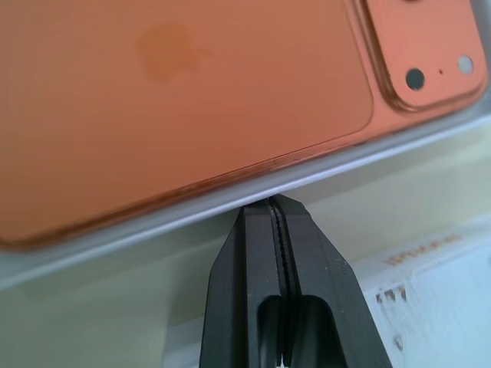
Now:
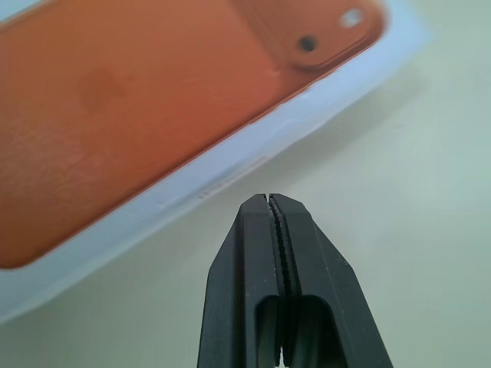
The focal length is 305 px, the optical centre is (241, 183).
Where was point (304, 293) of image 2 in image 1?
on the gripper
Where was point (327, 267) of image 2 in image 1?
on the gripper
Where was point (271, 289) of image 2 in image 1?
on the gripper
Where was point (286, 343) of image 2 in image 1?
on the gripper
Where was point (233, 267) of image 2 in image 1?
on the gripper
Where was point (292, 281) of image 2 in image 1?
on the gripper
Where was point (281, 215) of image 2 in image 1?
on the gripper
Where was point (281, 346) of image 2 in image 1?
on the gripper
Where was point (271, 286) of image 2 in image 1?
on the gripper
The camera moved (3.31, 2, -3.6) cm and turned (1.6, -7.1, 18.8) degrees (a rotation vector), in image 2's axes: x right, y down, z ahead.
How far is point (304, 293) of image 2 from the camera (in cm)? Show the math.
Match in image 1: it moves with the camera, so can't triangulate
Depth ≈ 5.9 cm
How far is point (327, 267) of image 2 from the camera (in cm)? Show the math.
Match in image 1: it moves with the camera, so can't triangulate
Depth ≈ 6.4 cm
